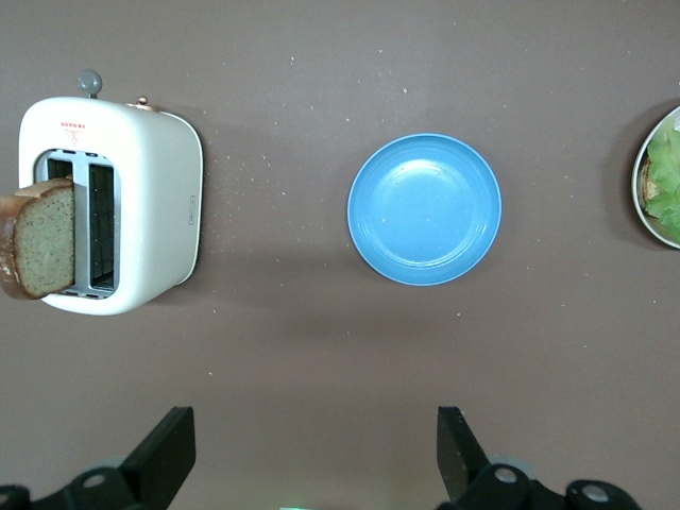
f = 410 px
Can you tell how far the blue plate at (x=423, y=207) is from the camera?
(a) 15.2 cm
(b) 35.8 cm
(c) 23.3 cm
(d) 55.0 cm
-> d
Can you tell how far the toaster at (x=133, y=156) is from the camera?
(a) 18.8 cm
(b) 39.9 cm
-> b
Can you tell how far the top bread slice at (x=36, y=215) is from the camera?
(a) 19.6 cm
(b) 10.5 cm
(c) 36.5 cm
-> c
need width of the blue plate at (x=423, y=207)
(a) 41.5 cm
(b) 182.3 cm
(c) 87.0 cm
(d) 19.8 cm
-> d
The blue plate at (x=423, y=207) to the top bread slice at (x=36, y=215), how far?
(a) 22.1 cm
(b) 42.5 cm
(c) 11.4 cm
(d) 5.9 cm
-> b
